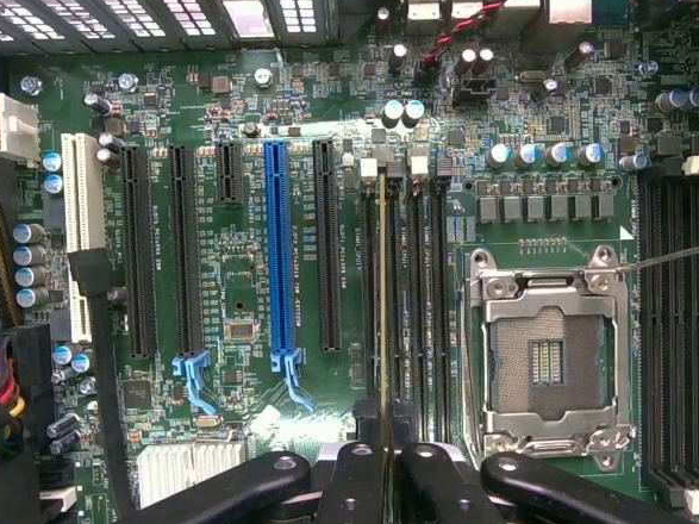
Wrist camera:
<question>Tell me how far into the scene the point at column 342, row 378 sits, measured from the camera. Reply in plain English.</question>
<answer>The camera is separated from the point at column 342, row 378 by 209 millimetres.</answer>
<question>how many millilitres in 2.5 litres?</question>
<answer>2500 mL</answer>
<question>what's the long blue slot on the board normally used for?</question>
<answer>plugging in an expansion card</answer>
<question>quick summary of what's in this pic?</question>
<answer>A top-down view of a green computer motherboard with expansion slots, memory slots and a metal-framed CPU socket, with black gripper parts at the bottom edge.</answer>
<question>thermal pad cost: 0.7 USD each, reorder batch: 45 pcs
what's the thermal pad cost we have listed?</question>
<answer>The thermal pad cost is listed as 0.7 USD each.</answer>
